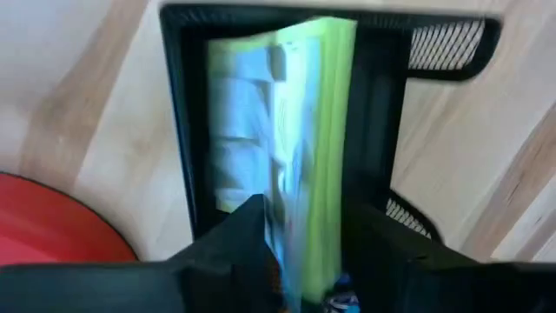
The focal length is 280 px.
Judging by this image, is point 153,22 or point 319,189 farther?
point 153,22

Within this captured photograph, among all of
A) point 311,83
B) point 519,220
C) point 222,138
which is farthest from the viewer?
point 519,220

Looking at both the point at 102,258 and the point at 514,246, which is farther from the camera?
the point at 514,246

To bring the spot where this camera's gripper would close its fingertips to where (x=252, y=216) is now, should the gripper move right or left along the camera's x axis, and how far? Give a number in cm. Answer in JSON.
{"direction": "left", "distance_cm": 1.8}

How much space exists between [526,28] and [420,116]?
7.6 cm

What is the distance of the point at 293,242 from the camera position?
0.293 feet

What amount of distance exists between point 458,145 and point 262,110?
136 mm

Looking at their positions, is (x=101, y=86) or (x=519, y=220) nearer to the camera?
(x=101, y=86)

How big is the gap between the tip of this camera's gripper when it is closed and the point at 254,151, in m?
0.030

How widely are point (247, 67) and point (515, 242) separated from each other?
0.245 m

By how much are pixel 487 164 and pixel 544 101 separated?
2.01 inches

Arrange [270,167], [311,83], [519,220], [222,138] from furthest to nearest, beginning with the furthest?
1. [519,220]
2. [222,138]
3. [270,167]
4. [311,83]

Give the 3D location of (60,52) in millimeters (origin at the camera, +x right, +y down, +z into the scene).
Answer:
(-88, -43, 112)

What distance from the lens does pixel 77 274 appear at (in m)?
0.035

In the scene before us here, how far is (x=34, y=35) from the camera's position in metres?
0.108

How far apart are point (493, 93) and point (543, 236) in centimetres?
14.2

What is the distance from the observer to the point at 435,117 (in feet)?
0.533

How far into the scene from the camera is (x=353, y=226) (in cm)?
8.9

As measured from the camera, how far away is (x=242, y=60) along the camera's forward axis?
10.6 cm

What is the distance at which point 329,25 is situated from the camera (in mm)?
73

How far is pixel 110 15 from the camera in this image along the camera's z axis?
4.41 inches

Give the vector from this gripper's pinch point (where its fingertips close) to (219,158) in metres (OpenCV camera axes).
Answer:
(-0.037, -0.019, 0.015)

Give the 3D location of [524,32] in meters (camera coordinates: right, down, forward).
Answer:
(0.137, -0.071, 0.157)

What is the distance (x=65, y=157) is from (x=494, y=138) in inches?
9.41

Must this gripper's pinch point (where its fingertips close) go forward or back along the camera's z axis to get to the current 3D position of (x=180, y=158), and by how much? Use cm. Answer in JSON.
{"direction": "forward", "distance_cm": 2.6}

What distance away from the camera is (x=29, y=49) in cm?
10.9

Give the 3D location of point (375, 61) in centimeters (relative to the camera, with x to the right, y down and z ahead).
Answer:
(4.9, -5.0, 14.2)
